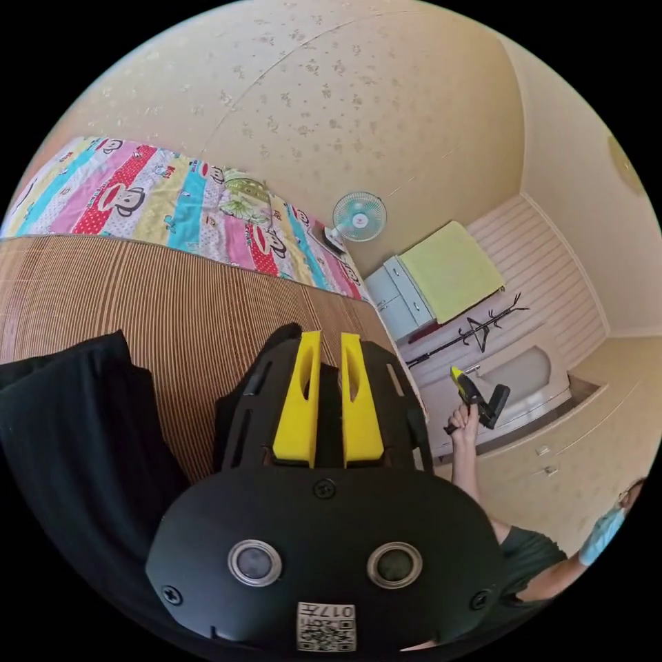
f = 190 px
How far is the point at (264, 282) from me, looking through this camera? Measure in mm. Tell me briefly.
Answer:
Along the camera's viewing axis, the point at (264, 282) is 711 millimetres out.
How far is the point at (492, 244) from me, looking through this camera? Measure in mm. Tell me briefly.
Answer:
Along the camera's viewing axis, the point at (492, 244) is 1937 millimetres out.
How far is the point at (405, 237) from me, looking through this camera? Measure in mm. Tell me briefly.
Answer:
Along the camera's viewing axis, the point at (405, 237) is 2074 millimetres out.
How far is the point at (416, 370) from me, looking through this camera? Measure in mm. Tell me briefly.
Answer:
Along the camera's viewing axis, the point at (416, 370) is 2579 millimetres out.
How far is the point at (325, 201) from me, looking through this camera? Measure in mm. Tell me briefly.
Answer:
Along the camera's viewing axis, the point at (325, 201) is 1357 millimetres out.
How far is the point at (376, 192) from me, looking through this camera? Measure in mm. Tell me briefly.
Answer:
Along the camera's viewing axis, the point at (376, 192) is 1396 millimetres out.
